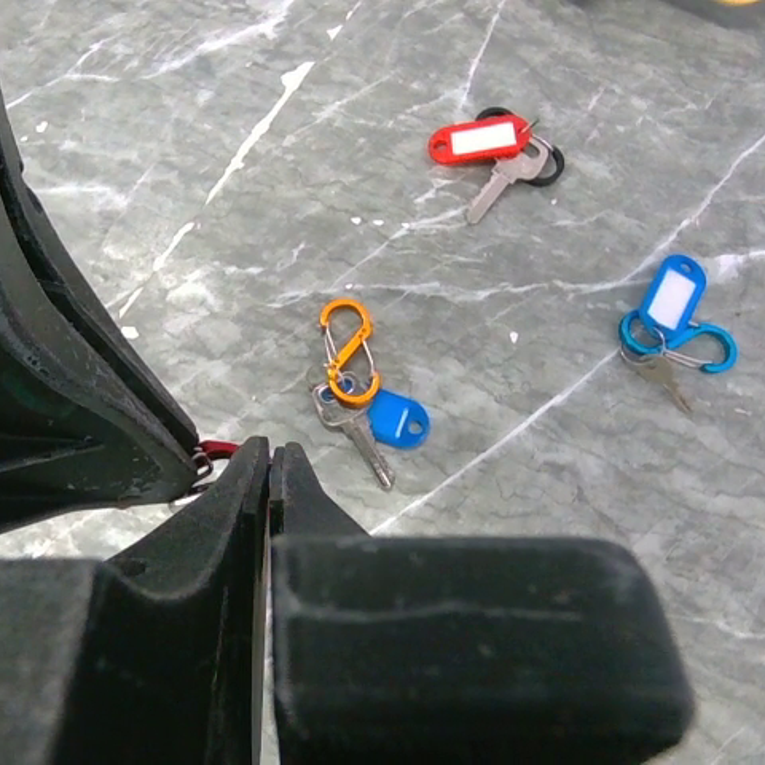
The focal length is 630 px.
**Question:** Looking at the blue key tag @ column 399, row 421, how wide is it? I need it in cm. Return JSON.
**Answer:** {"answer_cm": 2.7}

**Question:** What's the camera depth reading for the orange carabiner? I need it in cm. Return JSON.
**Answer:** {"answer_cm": 27.8}

